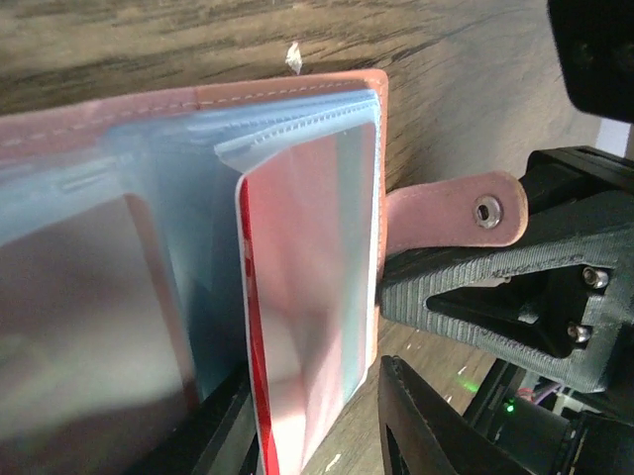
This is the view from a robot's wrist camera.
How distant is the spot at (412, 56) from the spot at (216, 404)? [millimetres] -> Around 109 mm.
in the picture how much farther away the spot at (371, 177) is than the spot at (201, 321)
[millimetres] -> Something like 21 mm.
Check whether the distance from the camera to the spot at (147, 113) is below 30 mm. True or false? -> False
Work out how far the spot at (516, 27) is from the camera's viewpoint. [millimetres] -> Roughly 173 mm.
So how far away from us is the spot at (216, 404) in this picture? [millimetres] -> Somewhere near 69 mm.
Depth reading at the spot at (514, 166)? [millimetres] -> 233 mm.
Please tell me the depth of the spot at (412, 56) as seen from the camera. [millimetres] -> The camera is 118 mm from the spot at (412, 56).
